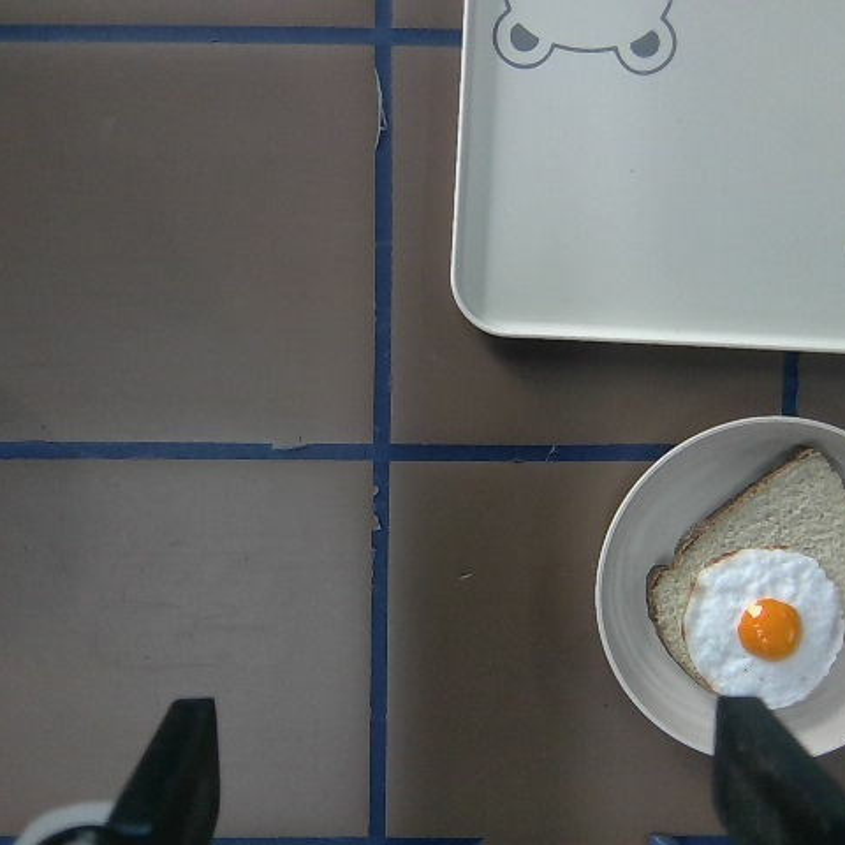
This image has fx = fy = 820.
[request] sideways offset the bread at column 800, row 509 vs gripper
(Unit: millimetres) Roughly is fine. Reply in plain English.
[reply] Roughly 214 mm to the right for the bread at column 800, row 509.
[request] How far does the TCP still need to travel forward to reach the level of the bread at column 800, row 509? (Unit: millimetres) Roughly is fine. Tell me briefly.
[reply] 303 mm along the approach axis.
